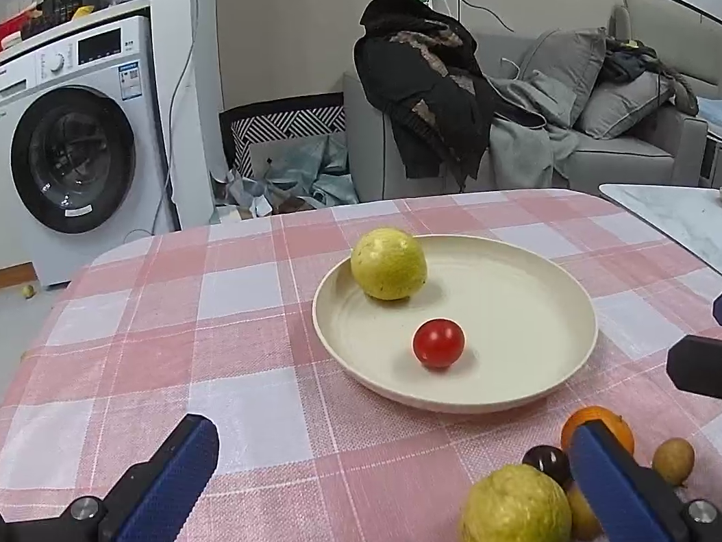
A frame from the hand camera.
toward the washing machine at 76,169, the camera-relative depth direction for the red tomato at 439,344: farther
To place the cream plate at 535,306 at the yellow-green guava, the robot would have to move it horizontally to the left in the image.
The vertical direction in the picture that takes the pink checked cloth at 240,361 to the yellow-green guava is up.
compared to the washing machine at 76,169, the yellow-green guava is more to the right in this shot.
